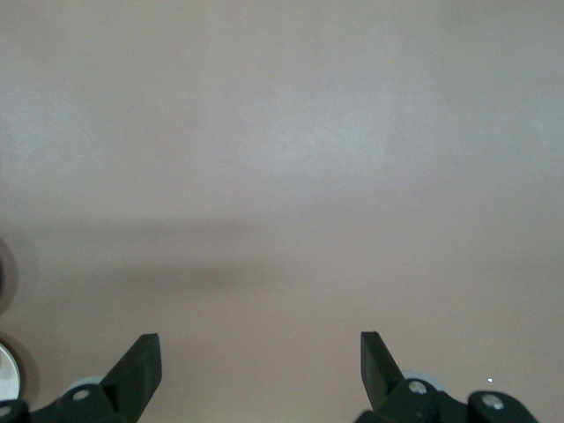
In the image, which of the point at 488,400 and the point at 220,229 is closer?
the point at 488,400

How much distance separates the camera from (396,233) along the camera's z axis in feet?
2.026

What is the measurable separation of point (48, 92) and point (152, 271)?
1.137 feet

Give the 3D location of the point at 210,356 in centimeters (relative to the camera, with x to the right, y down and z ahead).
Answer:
(-13.8, 26.7, 63.2)

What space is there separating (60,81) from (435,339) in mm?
810

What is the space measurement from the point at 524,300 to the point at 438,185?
0.287 meters

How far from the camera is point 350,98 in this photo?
1.908 feet

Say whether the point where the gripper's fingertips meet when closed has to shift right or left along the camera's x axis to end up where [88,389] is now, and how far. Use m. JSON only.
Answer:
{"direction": "left", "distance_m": 0.051}

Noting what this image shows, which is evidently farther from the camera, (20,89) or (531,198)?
(531,198)

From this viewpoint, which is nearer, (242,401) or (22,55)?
(22,55)

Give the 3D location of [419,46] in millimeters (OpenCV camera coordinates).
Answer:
(231, -283, 575)

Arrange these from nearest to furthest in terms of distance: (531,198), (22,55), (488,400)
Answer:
(488,400)
(22,55)
(531,198)

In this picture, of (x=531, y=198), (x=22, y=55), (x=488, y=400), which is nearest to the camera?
(x=488, y=400)

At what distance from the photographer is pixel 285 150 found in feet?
1.933

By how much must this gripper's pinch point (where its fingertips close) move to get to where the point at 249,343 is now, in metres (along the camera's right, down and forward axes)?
(-0.053, 0.183, 0.469)

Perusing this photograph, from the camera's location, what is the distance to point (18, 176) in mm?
575

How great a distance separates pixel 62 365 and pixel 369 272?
59.1 cm

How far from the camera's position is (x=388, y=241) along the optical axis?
2.030 feet

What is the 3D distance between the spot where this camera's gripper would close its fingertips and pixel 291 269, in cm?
45.6

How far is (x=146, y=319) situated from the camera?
617 mm

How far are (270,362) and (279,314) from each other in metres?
0.097

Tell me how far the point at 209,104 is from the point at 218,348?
439mm

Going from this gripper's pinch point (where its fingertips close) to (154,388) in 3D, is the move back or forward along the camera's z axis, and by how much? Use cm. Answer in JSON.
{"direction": "back", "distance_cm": 1.9}

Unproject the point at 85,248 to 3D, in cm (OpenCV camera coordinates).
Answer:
(-35.0, 6.2, 59.6)

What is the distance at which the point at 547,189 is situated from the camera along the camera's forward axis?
61.9cm

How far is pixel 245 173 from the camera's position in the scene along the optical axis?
0.591 meters

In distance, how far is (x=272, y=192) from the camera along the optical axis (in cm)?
59.8
